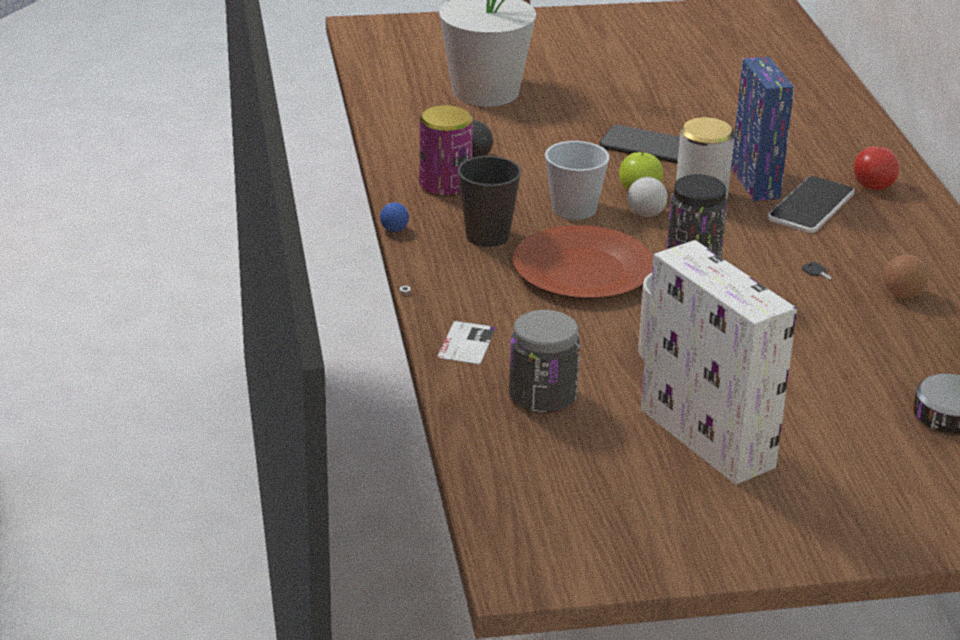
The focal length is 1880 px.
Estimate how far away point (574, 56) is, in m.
3.062
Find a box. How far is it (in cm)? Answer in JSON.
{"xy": [717, 360], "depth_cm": 205.5}
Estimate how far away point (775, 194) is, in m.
2.658
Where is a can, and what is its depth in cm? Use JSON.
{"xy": [443, 148], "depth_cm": 260.2}
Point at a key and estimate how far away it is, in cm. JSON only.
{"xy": [815, 270], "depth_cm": 248.9}
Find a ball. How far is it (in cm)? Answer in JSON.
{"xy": [906, 276], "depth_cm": 240.5}
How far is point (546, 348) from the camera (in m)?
2.152
